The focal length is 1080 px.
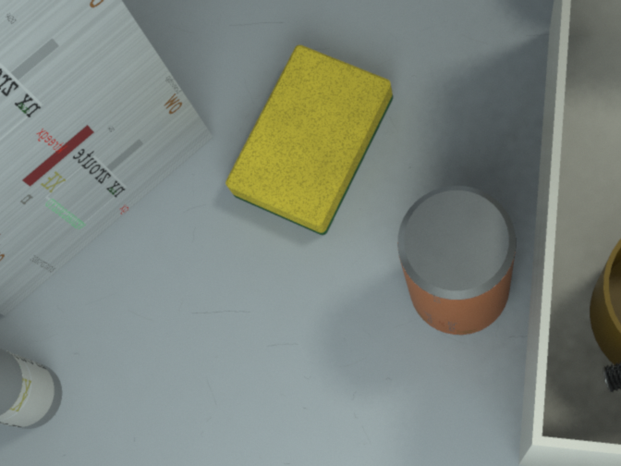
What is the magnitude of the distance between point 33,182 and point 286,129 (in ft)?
0.576

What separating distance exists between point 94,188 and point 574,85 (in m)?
0.331

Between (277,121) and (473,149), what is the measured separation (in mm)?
136

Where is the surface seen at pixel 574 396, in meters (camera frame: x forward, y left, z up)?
(0.681, -0.168, -0.104)

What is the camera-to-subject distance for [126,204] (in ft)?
2.470

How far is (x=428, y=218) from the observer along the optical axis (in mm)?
603

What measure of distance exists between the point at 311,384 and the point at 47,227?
0.200m

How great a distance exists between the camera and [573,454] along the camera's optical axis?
1.785 feet

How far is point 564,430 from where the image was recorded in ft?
2.220

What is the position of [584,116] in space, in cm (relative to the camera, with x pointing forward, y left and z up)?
(72.9, -18.6, 7.9)

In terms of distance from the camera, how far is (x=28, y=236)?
2.268 feet

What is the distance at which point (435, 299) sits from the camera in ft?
1.980

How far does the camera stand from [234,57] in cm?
78.2

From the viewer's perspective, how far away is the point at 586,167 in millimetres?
719

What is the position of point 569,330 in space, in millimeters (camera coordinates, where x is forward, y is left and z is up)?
(692, -168, -63)

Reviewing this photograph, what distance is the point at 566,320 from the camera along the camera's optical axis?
694 millimetres
